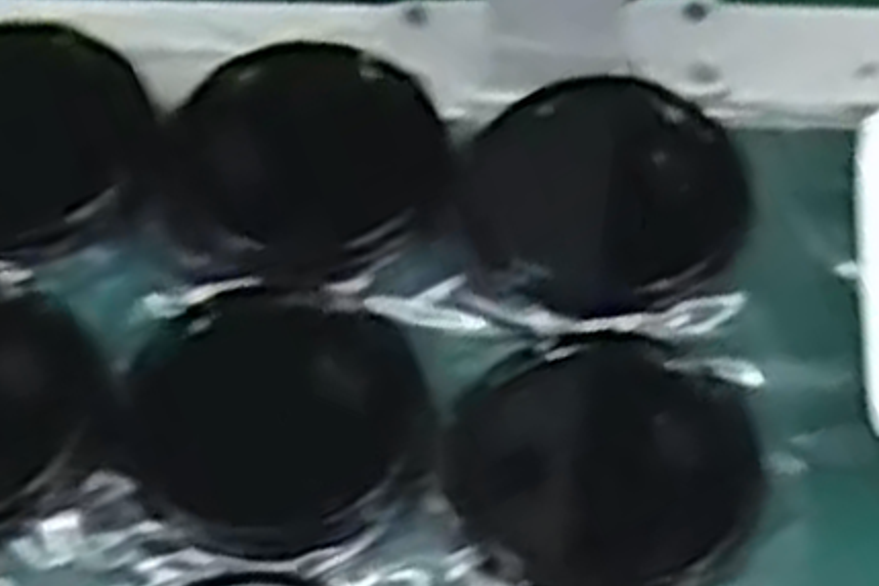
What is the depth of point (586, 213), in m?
0.45
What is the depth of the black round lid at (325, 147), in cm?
46.2
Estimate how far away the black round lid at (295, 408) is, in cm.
41.9
